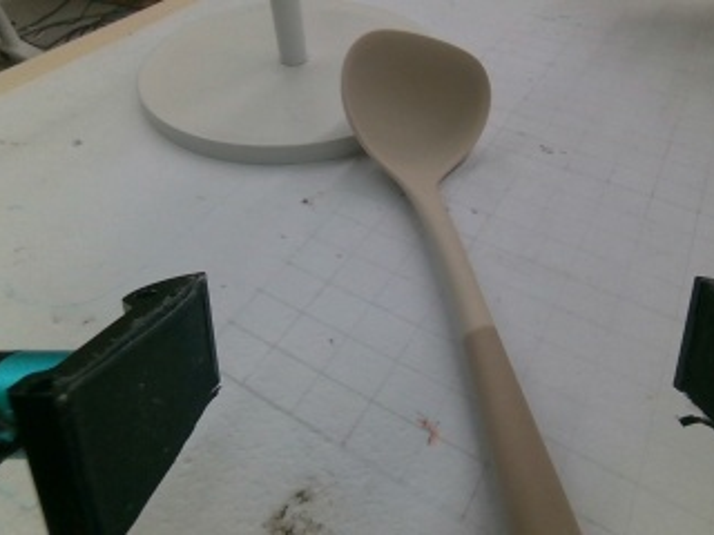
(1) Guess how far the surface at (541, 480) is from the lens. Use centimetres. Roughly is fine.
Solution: 15
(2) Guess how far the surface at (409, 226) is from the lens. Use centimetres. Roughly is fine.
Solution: 25
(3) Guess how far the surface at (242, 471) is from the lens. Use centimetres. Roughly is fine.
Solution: 17
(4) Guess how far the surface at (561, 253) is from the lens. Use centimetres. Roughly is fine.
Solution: 23
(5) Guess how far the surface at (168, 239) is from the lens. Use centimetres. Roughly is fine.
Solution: 25
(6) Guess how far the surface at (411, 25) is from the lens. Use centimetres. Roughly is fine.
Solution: 38
